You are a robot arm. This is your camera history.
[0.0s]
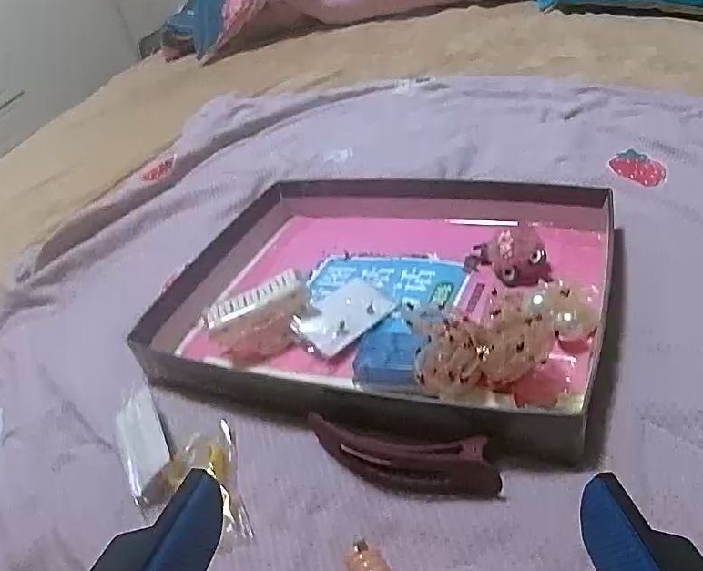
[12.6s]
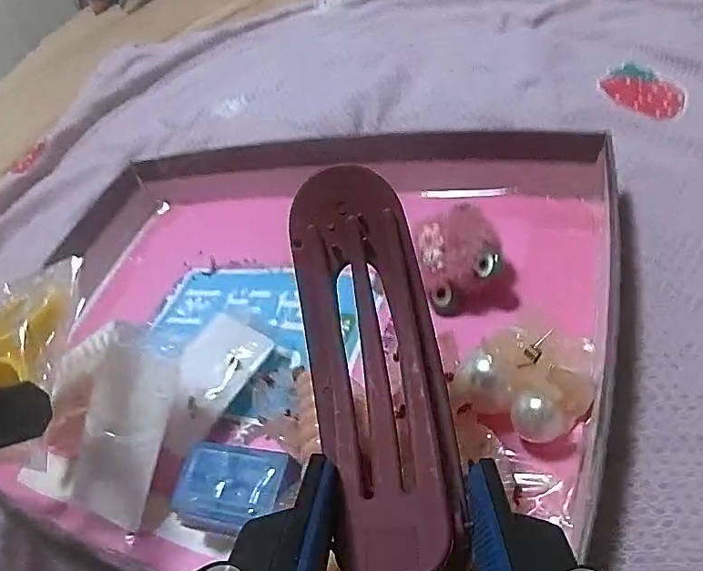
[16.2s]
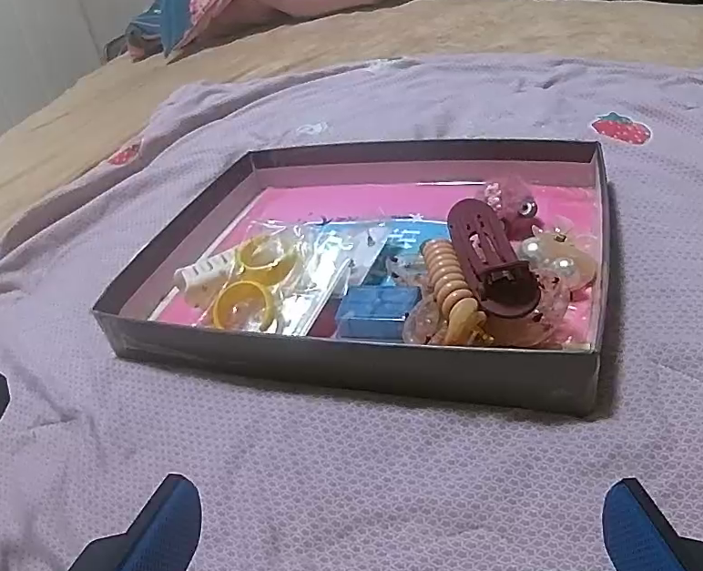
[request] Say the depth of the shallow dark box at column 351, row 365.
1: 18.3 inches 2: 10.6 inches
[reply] 2
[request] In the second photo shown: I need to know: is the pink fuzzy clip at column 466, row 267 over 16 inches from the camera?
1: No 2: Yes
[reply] 1
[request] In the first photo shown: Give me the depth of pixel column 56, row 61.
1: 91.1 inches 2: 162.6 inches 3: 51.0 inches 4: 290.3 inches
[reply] 1
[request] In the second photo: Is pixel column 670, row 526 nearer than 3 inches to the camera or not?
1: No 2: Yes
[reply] 1
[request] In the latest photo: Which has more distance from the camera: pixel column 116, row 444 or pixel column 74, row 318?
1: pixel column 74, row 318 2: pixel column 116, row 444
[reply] 1
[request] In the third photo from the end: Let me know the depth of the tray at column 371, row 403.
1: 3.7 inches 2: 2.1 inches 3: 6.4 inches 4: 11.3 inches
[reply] 4
